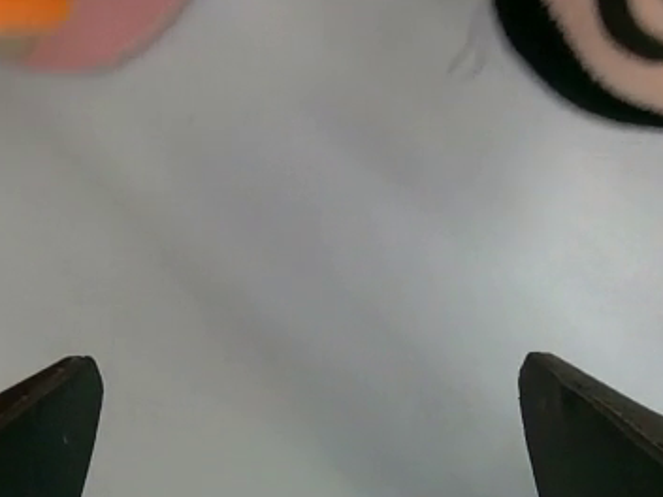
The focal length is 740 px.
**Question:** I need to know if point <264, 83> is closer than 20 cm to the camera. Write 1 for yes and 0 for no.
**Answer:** 0

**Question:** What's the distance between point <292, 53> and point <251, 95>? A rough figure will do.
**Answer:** 3 cm

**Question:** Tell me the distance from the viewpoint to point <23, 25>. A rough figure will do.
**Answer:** 17 cm

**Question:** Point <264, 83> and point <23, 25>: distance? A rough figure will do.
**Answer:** 23 cm

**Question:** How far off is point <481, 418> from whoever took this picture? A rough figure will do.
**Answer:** 40 cm

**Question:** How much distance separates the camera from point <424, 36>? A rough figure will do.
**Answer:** 37 cm

